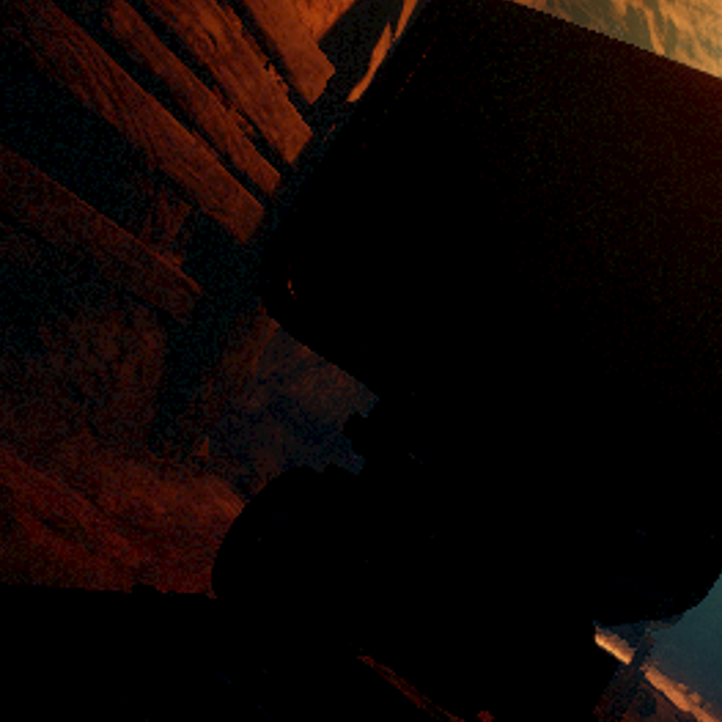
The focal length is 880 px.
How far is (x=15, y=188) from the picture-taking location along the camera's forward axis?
11.3ft

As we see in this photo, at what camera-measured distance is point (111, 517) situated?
12.9 feet

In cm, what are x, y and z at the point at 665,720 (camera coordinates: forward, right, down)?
(831, 291, 343)

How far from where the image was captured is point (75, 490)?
12.7ft

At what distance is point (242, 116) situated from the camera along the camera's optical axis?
429 cm

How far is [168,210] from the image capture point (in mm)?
4288

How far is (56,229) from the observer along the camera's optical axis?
3691mm

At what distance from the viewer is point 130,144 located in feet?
12.5

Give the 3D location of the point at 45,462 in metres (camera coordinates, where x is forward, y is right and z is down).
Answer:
(3.94, -1.39, 0.44)

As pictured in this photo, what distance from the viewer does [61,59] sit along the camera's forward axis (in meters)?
3.33

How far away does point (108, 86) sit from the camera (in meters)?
3.56
